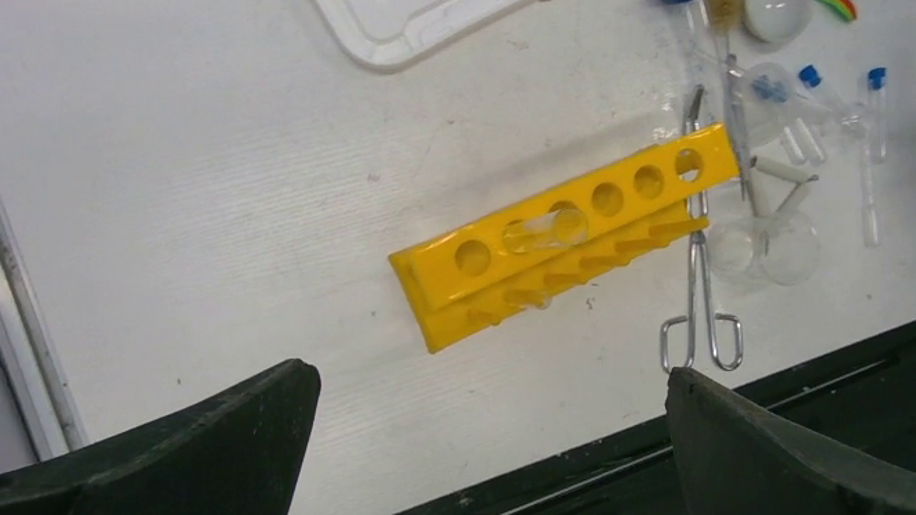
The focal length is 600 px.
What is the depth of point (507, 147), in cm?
45.8
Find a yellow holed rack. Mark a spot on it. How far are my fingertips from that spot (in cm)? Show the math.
Where the fingertips would meet: at (488, 377), depth ≈ 14.9 cm
Yellow holed rack: at (474, 281), depth ≈ 36.4 cm
Forward = object depth - fingertip depth = 36.4 - 14.9 = 21.5 cm
Right of the fingertips ≈ -1.6 cm
Down from the fingertips ≈ -3.4 cm
Distance = √(forward² + right² + down²) = √(21.5² + (-1.6)² + (-3.4)²) = 21.8 cm
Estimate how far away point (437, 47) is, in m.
0.431
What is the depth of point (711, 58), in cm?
49.7
